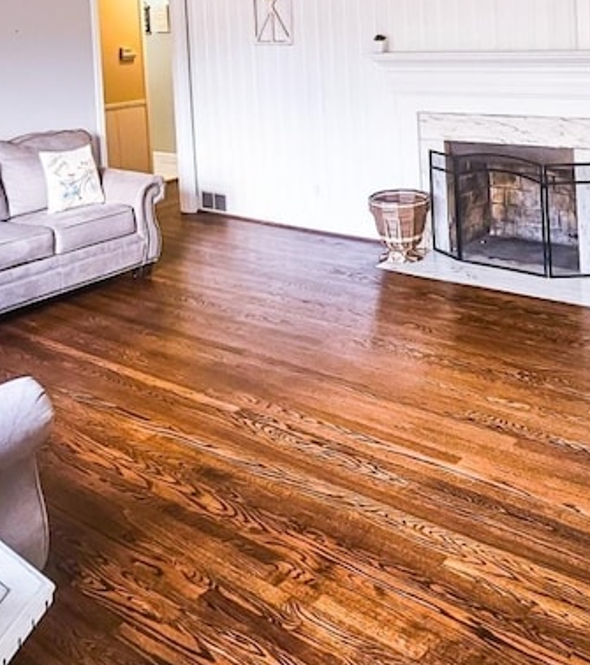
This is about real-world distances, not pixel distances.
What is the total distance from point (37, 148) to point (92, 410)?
2930 mm

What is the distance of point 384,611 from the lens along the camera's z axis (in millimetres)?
2631

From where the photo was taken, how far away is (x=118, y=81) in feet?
31.2

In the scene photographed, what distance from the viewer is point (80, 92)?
726 cm

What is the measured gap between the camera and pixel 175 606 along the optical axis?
8.82 ft

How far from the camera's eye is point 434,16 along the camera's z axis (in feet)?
20.7

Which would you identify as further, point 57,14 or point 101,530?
point 57,14

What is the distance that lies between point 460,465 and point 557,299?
7.54 feet

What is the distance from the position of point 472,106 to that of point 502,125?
0.26 meters

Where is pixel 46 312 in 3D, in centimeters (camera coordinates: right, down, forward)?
(-154, -12, 578)

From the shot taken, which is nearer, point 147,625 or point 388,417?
point 147,625

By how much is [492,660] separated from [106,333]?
3389 mm

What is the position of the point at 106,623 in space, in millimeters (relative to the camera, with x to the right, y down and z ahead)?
(-538, 832, 2613)

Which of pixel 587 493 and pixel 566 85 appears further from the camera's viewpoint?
pixel 566 85

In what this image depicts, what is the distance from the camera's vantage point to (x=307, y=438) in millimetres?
3792

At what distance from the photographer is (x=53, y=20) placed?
6998 millimetres

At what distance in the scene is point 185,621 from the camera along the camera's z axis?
2609mm

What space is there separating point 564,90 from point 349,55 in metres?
1.86

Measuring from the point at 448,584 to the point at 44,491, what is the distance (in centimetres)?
154

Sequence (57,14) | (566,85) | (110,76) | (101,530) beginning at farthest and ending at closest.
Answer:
(110,76) > (57,14) > (566,85) > (101,530)

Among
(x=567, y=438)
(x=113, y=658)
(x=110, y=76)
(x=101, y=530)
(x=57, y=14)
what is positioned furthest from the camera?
(x=110, y=76)

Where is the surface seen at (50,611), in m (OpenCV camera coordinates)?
(-0.72, 0.82, 2.69)

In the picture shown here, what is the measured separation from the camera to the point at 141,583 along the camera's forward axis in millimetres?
2809
